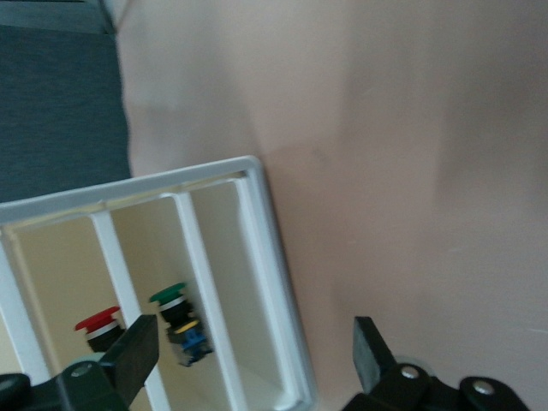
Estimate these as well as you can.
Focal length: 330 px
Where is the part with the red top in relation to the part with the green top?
The red-topped part is to the left of the green-topped part, in the neighbouring compartment.
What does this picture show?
A white divided container holding two small objects with coloured round tops sits on a pale, slightly shiny surface, with black gripper fingers at the bottom edge and a dark panel at the upper left.
What's the depth of the spot at pixel x=312, y=292 in this frame?
I'd say 0.329 metres.
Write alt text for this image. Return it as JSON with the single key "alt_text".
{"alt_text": "View from a gripper of a white compartment tray containing two push-button-like parts, one red-topped and one green-topped, on a pale surface."}
